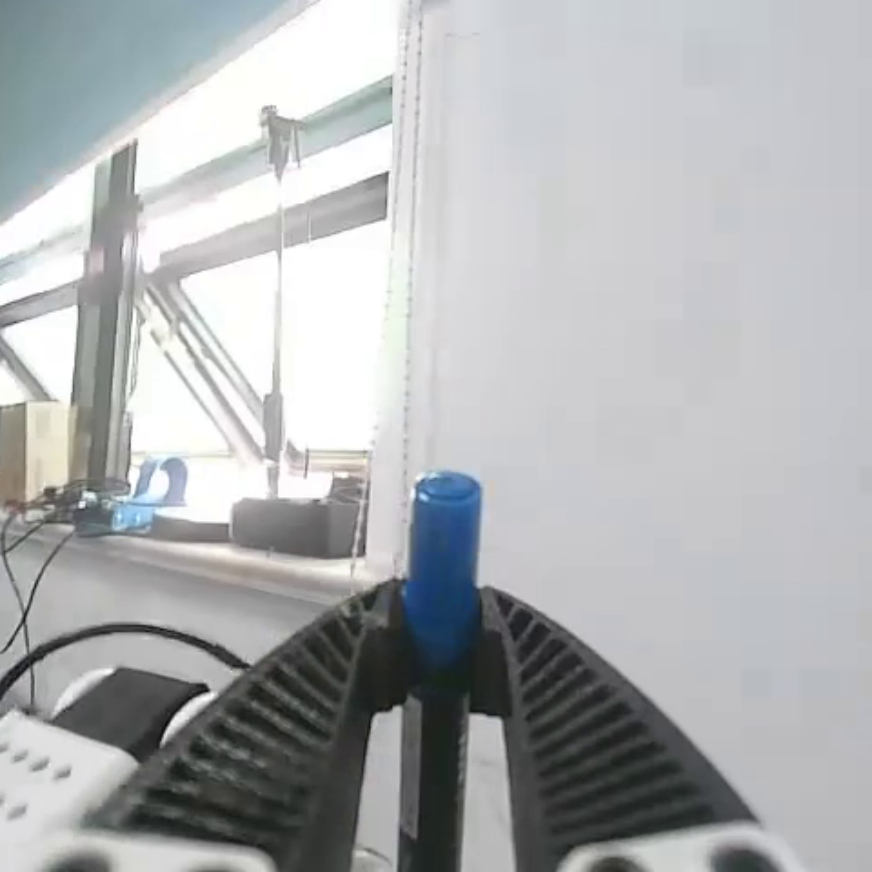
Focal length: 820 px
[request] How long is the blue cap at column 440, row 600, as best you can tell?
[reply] ~2.9 centimetres
